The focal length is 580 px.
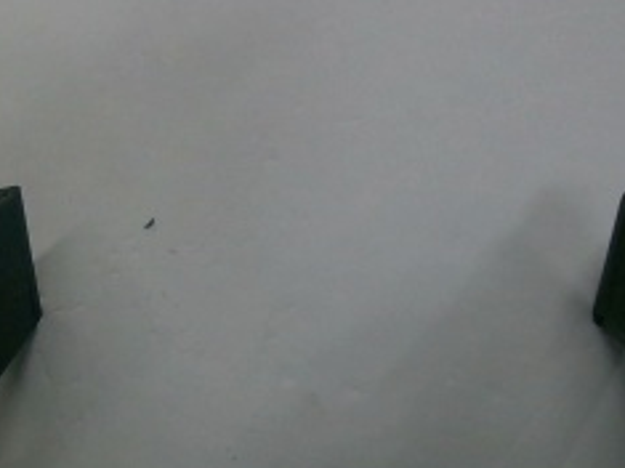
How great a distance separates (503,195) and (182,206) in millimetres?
59

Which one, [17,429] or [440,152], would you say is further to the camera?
[440,152]

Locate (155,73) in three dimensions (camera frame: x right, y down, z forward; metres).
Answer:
(-0.031, -0.032, 0.113)

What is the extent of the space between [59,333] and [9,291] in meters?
0.02

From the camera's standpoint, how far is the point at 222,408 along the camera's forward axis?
0.293 ft

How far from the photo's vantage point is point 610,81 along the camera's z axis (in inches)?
4.76

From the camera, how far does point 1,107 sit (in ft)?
0.35

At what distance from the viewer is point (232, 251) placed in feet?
0.33

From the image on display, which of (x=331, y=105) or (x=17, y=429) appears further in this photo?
(x=331, y=105)

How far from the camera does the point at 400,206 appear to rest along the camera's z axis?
0.10 meters

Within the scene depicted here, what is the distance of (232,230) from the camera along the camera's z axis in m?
0.10

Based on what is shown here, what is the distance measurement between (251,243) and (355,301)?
0.02m

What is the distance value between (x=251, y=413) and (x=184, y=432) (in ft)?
0.03

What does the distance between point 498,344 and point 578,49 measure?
0.223ft

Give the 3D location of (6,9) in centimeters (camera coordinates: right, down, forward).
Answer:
(-6.4, -4.7, 11.6)

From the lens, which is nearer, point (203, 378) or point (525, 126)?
point (203, 378)

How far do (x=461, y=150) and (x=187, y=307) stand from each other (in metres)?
0.06

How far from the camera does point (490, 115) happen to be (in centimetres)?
11.5

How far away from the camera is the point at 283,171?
0.349 ft

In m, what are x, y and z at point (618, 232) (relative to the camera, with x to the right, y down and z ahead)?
(0.041, 0.000, 0.080)

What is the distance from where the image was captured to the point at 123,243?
0.10 meters
